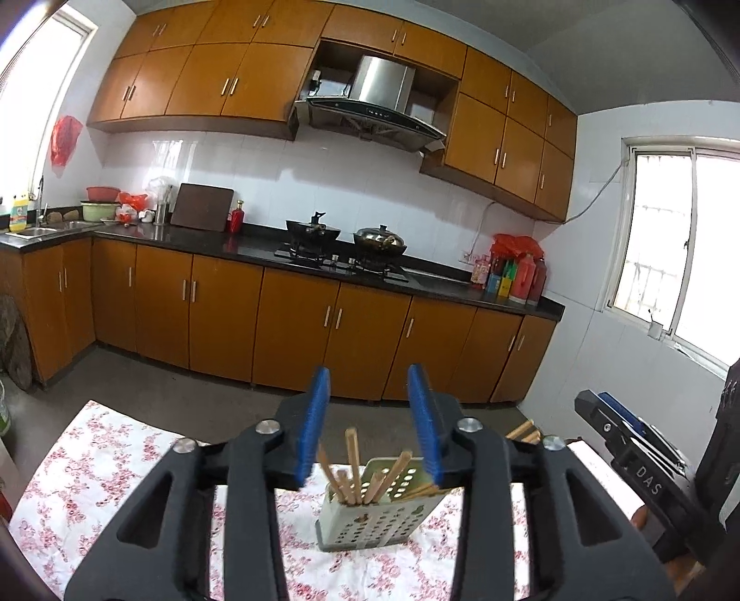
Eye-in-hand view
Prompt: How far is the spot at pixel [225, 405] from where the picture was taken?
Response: Maybe 1.28 m.

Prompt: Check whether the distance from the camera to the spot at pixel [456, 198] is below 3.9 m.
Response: yes

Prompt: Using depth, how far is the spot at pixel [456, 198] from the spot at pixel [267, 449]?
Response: It's about 2.13 m.

